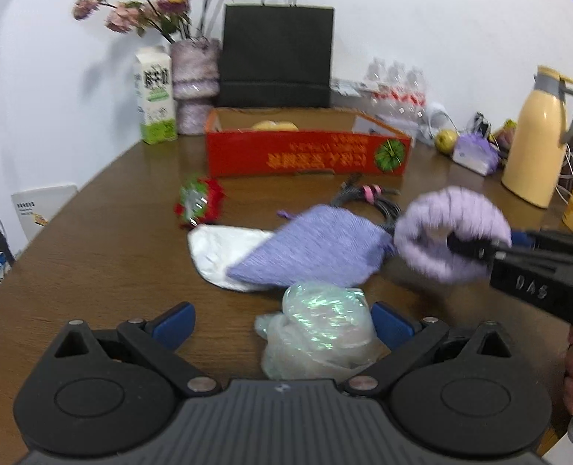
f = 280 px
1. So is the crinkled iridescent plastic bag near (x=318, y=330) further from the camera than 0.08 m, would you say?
yes
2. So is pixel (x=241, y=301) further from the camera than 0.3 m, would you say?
no
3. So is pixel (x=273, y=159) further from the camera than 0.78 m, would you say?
no
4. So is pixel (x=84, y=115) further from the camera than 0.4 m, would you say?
yes
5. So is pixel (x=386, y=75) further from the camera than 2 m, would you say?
no
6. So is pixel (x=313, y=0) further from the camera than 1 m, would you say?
no
